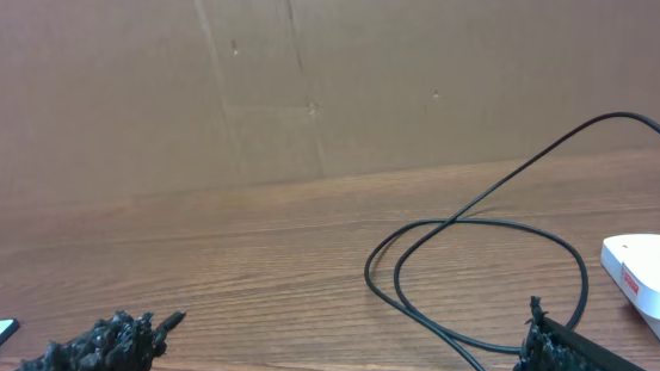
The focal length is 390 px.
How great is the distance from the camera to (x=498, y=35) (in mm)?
525

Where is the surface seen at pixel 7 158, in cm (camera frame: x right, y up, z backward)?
(-63.4, 5.4, -77.1)

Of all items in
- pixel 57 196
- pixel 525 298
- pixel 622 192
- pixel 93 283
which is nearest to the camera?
pixel 525 298

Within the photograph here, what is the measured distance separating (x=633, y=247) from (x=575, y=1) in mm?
340

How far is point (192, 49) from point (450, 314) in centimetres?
53.6

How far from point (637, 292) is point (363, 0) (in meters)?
0.47

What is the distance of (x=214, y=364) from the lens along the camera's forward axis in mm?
332

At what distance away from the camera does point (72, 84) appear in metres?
0.68

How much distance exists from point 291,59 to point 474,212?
1.138 ft

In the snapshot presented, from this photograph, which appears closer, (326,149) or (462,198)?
(462,198)

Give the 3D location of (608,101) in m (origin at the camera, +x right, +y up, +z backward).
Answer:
(0.392, 0.118, -0.534)

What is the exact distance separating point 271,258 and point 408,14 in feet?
1.24

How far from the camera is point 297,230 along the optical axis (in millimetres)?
515

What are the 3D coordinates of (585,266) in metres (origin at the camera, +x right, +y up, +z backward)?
(0.239, -0.076, -0.352)

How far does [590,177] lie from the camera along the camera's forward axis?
49.8 cm

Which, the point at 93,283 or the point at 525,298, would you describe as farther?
the point at 93,283

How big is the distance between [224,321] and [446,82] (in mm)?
435

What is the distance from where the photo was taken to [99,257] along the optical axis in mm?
553

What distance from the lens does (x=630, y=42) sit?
500 mm

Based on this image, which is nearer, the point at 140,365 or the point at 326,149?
the point at 140,365

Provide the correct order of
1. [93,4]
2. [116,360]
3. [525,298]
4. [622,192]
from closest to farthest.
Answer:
[116,360], [525,298], [622,192], [93,4]

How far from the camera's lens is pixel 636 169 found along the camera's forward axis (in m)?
0.49

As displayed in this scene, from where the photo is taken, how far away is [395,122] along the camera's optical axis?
60.1 cm
